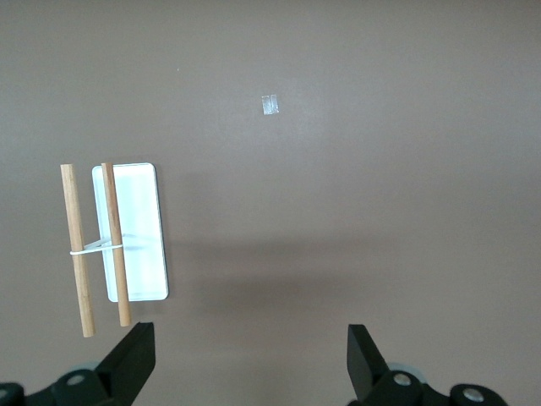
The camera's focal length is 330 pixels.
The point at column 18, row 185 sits 0.563 meters from the camera.
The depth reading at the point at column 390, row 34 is 0.518 meters.
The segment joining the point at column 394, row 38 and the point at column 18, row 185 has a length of 0.678 meters.
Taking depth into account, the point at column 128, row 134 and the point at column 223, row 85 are 0.180 meters apart.
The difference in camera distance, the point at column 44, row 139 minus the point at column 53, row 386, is 0.451 meters.
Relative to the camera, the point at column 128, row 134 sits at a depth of 0.548 meters.
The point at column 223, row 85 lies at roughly 0.534 meters from the camera.
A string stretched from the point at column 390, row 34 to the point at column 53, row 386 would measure 0.590 meters.
